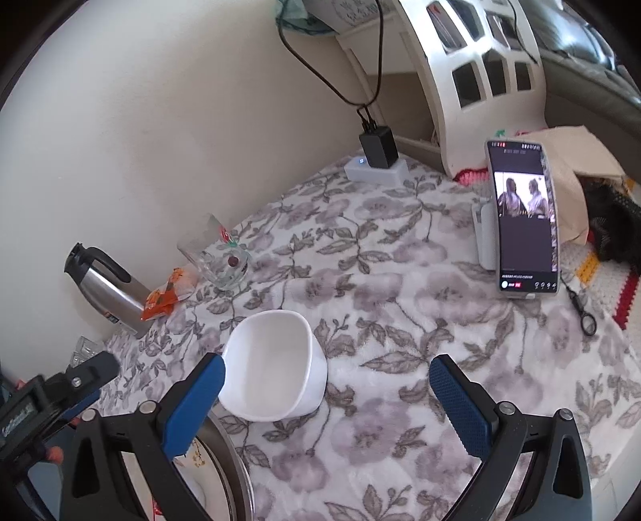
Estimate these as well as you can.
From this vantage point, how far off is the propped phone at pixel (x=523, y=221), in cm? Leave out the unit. 17.5
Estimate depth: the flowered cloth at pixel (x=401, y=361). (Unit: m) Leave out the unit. 0.217
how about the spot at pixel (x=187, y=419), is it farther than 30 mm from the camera yes
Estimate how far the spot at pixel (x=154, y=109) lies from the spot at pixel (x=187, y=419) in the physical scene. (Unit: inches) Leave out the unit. 22.6
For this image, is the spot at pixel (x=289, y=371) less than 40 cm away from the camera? yes
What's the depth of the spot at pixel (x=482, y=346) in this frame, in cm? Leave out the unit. 18.8
